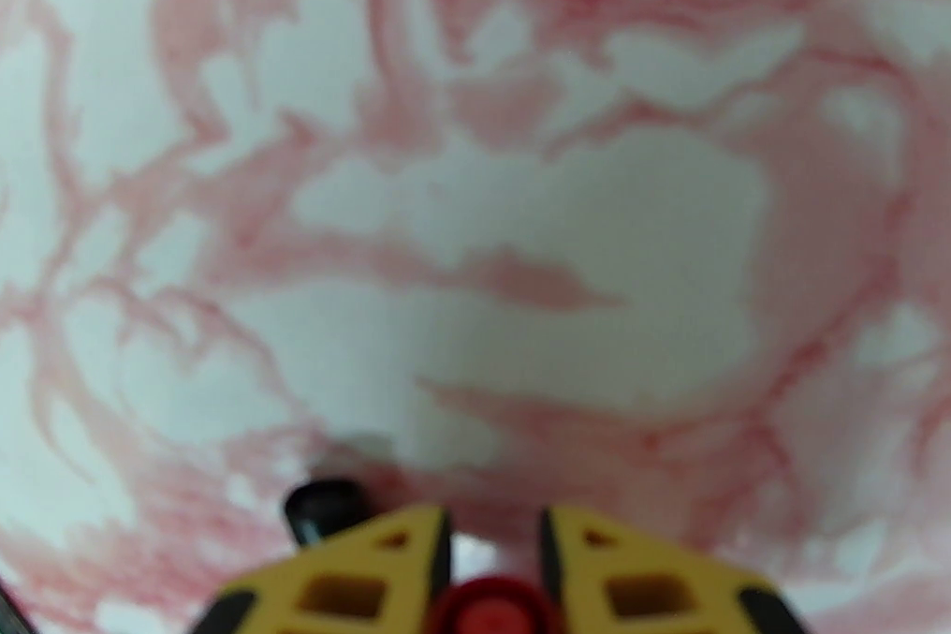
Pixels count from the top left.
- Which way, right or left, should the black cap located at (328, 504) be shifted to be centred horizontally in the image?
- right
- For the red cap located at (492, 629), the stationary target, which direction must the black cap located at (328, 504) be moved horizontally in the image?
- right
